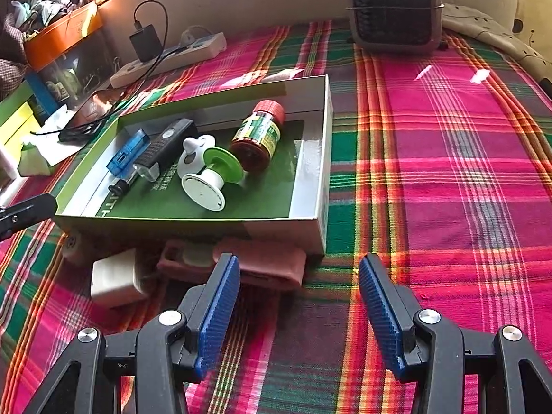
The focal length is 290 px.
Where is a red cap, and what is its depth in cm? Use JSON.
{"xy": [273, 107], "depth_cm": 22.8}
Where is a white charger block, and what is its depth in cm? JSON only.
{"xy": [117, 283], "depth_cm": 15.1}
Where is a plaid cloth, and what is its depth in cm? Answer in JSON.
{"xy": [463, 178], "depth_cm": 17.8}
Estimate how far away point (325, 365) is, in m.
0.12
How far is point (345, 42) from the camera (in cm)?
38.7
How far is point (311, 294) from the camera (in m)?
0.15
